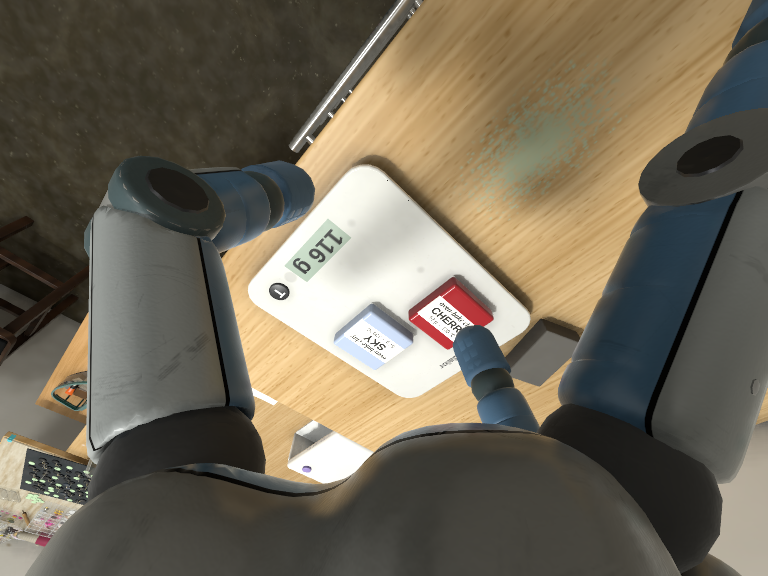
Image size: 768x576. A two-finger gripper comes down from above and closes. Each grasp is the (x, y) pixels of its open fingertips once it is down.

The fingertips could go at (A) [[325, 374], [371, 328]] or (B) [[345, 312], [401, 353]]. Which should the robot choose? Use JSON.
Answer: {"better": "B", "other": "finger_hits_object"}

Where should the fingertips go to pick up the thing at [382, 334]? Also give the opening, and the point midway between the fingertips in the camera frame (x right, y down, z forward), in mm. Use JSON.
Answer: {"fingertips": [[342, 312], [402, 354]], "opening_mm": 77, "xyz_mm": [-10, 44, 334]}

